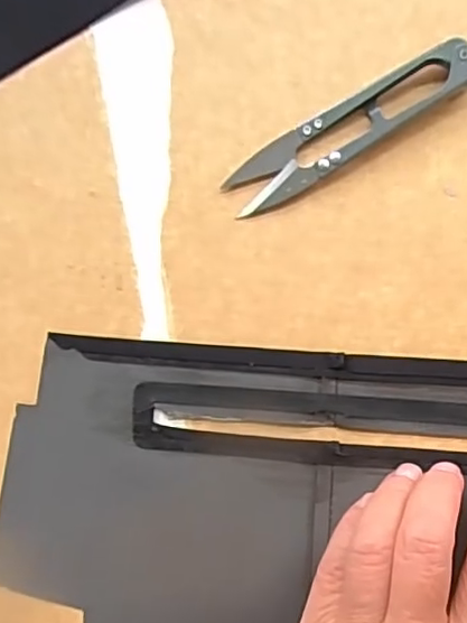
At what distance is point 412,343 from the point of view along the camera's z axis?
255mm

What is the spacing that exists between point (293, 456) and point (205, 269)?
85mm

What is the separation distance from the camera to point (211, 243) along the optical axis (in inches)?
10.78

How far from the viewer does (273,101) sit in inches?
10.72

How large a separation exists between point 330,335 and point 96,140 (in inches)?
4.91

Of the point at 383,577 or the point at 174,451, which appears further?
the point at 174,451

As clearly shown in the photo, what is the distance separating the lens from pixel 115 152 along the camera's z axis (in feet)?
0.930

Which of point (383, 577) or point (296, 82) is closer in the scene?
point (383, 577)

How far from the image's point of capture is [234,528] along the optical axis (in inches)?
10.46

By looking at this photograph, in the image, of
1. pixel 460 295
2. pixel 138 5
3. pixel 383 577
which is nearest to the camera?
pixel 383 577

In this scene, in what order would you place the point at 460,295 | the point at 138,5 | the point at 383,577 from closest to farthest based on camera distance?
1. the point at 383,577
2. the point at 460,295
3. the point at 138,5

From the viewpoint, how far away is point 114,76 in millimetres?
285

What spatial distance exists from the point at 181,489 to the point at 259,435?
41mm

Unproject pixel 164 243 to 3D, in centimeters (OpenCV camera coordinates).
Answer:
(-2.8, -2.6, 27.8)

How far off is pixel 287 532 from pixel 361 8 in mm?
209

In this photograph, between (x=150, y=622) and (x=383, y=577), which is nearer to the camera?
(x=383, y=577)

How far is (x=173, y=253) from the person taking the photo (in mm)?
277

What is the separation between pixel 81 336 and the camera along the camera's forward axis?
0.285 metres

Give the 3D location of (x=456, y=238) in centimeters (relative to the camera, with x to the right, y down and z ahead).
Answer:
(8.8, -2.8, 25.2)

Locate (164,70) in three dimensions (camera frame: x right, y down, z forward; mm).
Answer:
(-26, -94, 281)

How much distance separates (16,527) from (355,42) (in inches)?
9.73

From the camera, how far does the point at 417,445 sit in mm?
251

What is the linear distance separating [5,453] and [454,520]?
194mm
